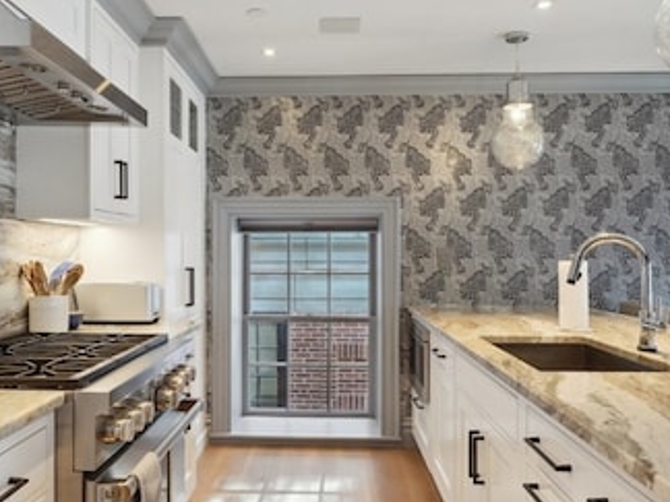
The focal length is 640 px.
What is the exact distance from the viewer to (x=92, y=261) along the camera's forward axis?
10.8 ft

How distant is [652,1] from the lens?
3.30 m

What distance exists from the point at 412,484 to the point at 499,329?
127 centimetres

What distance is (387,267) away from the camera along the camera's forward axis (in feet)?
15.0

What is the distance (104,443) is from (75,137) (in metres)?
1.48

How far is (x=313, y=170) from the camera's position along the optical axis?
15.0 ft

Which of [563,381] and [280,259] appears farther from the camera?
[280,259]

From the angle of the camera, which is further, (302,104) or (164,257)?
(302,104)

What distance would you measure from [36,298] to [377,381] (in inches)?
107

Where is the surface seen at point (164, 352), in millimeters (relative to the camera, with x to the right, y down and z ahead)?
(-616, 366, 2276)

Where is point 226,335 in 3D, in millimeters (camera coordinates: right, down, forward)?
(-769, 599, 4469)

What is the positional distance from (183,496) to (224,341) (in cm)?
204

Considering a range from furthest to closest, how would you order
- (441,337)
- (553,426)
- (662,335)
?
(441,337)
(662,335)
(553,426)

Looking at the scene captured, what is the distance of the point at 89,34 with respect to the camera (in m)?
2.75

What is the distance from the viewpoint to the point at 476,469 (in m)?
2.28

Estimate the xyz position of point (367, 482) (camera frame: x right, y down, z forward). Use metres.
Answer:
(0.18, 1.35, 3.70)

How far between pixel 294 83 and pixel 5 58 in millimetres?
2977

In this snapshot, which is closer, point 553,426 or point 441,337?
point 553,426

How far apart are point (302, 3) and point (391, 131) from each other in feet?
4.97

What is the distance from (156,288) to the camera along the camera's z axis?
3.22 m

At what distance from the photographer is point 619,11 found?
345 cm

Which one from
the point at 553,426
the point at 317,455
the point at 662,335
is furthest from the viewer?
the point at 317,455

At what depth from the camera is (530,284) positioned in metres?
4.59
